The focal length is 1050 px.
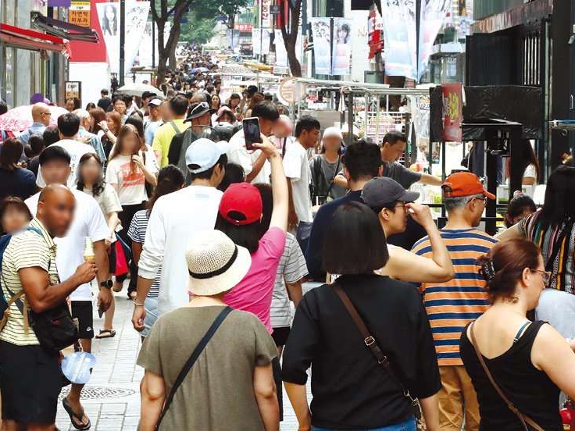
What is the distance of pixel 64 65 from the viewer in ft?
153

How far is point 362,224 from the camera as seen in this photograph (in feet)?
14.3

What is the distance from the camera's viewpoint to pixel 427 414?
452 cm

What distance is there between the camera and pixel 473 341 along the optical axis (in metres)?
4.35

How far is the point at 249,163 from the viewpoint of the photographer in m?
10.6

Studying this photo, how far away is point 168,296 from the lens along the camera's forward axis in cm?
623

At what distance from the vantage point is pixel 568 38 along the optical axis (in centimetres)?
1316

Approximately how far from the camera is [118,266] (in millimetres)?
10056

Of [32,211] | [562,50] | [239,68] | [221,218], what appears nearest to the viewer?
[221,218]

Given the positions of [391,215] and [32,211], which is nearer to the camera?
[391,215]

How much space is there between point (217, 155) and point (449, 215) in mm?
1443

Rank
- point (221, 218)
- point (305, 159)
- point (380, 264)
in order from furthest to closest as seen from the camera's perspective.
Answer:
point (305, 159), point (221, 218), point (380, 264)

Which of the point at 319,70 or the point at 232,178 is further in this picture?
the point at 319,70

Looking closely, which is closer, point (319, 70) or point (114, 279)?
point (114, 279)

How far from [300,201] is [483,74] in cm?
669

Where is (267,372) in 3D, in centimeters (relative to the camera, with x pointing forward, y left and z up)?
(443, 8, -66)

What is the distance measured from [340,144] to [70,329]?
6025 mm

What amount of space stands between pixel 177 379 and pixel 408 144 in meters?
13.7

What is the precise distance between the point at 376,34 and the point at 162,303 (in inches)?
1319

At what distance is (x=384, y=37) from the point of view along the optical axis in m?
17.2

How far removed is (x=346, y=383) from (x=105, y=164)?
1068 cm

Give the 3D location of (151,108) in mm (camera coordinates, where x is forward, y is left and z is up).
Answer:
(17428, 2261, 1781)

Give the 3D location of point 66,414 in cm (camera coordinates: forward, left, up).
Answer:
(815, 171, -155)
